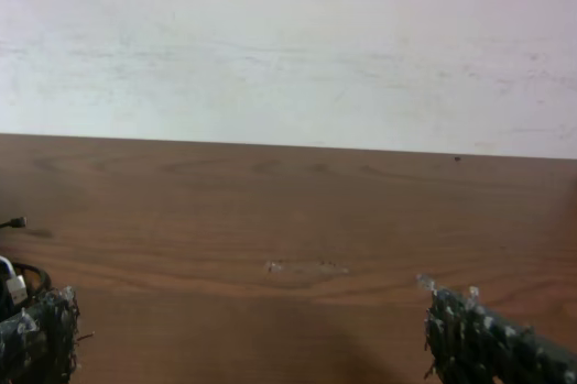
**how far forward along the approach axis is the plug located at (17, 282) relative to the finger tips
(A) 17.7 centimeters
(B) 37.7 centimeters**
(A) 17.7 centimeters

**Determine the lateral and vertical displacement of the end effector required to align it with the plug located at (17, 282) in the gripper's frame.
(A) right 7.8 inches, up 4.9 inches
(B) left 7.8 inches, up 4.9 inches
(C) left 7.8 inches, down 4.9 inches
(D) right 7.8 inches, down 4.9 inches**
(C) left 7.8 inches, down 4.9 inches

